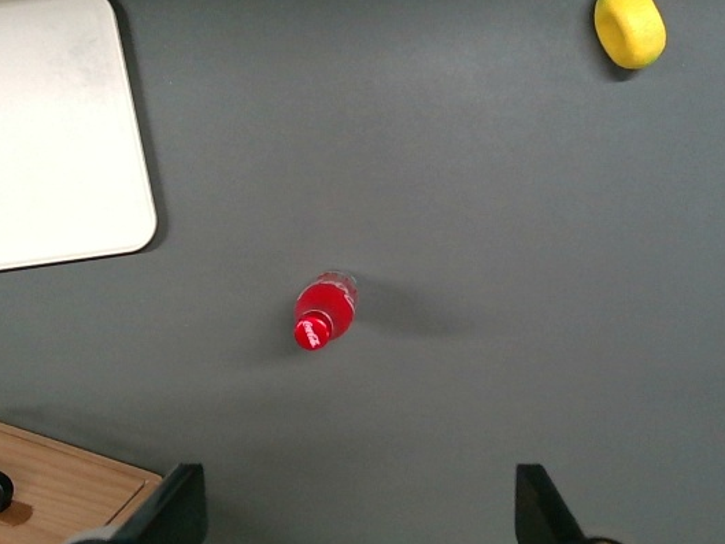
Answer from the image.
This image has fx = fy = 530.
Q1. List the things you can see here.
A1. Red bottle, yellow fruit, white board or tray, wooden item, gripper fingers

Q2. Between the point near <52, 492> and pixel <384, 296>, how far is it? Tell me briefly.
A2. Looks like 39.8 centimetres.

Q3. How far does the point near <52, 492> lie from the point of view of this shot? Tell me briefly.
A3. About 54.2 centimetres.

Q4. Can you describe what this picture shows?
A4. A robot gripper's view looks down on a grey surface with a small red-capped bottle near the middle, a yellow fruit at the top right, a white flat object at the top left and a wooden item at the bottom left.

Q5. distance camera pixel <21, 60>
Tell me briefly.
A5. The camera is 56.9 centimetres from pixel <21, 60>.

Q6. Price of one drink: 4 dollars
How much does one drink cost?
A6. One drink costs 4 dollars.

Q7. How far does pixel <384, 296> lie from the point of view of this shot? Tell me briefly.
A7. About 58.7 centimetres.

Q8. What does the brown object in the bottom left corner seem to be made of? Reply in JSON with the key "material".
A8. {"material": "wood"}

